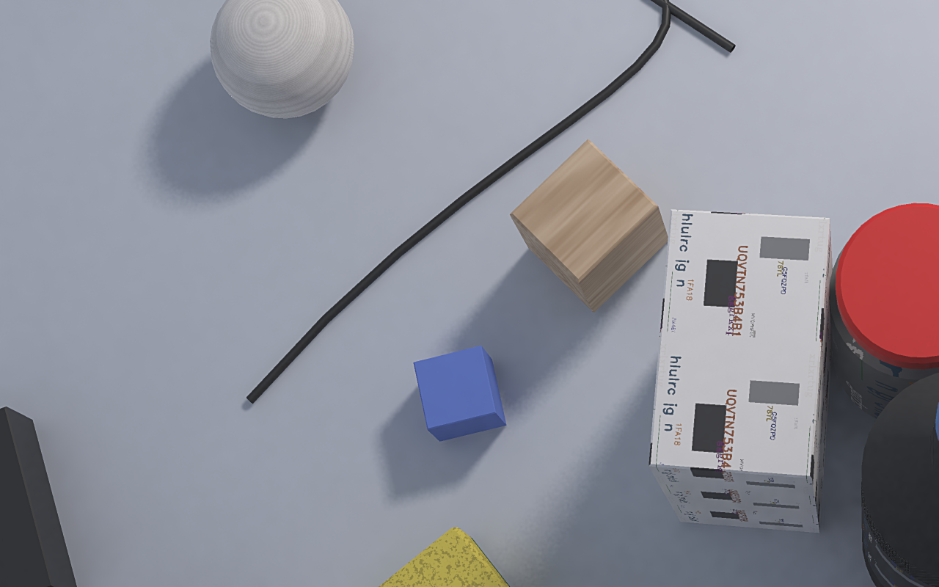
gripper aperture needed for the cube @ (x=459, y=393), in inches? 1.4 in
Check which of the ball and the box @ (x=744, y=370) is farther from the camera. the ball
What is the distance between the block @ (x=590, y=225) and the cube @ (x=459, y=393), measured point to point, in inches? 3.8 in
How far does the camera sit from the block @ (x=590, y=225), in inches? 38.4 in
